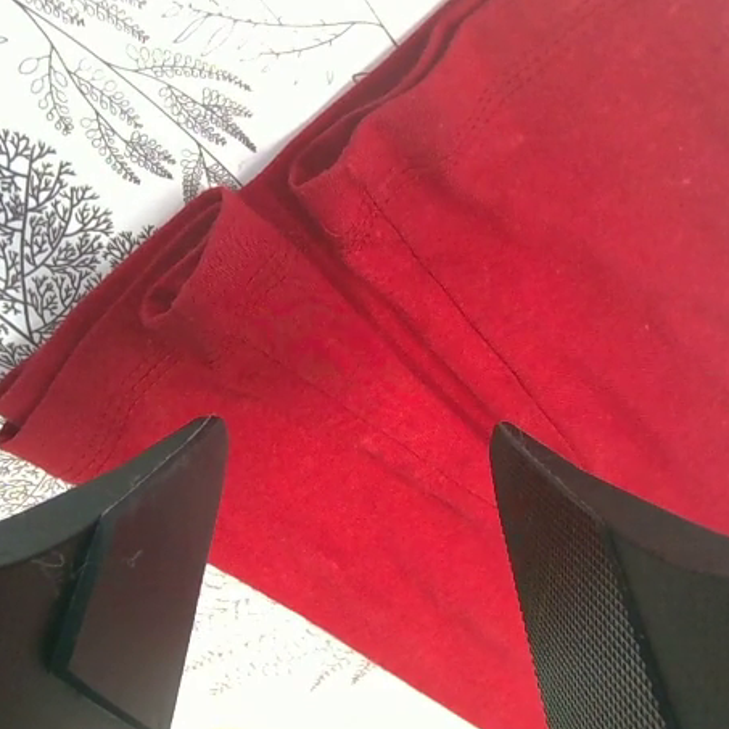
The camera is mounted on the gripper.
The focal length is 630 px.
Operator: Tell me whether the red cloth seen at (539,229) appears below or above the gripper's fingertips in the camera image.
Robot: The red cloth seen at (539,229) appears above the gripper's fingertips in the camera image.
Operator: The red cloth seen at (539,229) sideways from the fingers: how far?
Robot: Seen from the wrist camera, the red cloth seen at (539,229) is offset from the fingertips by 2 in to the right.
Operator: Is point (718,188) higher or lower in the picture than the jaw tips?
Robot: Point (718,188) is higher in the picture.
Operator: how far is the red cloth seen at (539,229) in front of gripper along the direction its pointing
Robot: The red cloth seen at (539,229) lies ahead of the gripper tips, along the gripper axis, by 3 in.
